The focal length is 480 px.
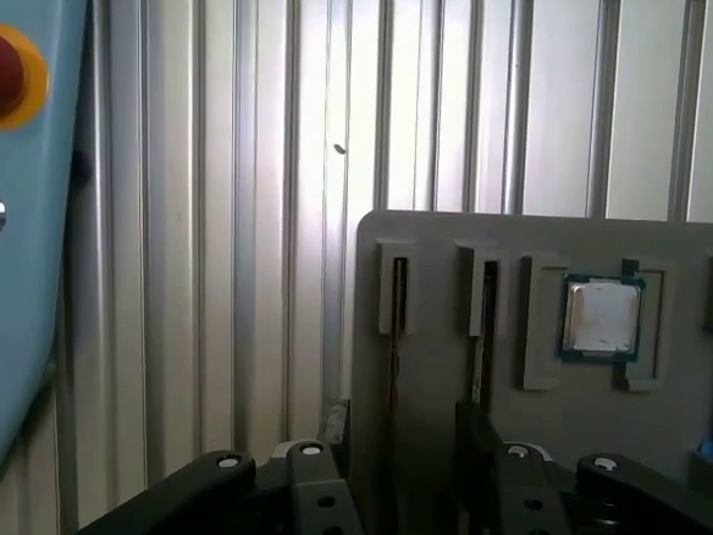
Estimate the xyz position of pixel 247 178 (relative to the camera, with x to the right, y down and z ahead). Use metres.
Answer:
(-0.047, -0.038, 0.212)

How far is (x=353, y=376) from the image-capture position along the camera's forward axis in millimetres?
213

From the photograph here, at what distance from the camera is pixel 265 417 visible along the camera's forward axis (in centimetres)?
21.8

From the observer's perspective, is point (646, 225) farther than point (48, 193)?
Yes

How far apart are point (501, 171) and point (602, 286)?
6.6 centimetres

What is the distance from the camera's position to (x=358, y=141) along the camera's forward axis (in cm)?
21.3

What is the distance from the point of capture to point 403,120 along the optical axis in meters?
0.213

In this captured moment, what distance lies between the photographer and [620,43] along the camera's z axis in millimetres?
213

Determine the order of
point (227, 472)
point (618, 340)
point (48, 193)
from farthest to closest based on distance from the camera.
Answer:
point (618, 340) → point (48, 193) → point (227, 472)

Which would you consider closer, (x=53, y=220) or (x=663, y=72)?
(x=53, y=220)

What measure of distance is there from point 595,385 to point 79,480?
23.9 centimetres

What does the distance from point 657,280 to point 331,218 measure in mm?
144

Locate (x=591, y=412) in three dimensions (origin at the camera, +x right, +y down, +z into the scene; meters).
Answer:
(0.108, 0.066, 0.215)

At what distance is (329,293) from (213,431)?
0.082 m

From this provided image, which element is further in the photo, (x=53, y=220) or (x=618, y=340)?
(x=618, y=340)

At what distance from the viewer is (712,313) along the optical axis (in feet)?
0.688

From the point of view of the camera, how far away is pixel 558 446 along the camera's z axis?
0.216 meters

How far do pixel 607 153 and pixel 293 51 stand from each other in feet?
0.480

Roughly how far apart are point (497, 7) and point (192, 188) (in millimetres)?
154

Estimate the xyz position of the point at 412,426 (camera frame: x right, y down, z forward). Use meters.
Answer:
(0.025, 0.071, 0.212)

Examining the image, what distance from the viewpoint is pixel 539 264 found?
0.202 meters

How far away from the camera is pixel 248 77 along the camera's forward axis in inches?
8.26

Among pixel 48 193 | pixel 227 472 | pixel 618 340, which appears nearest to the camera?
pixel 227 472
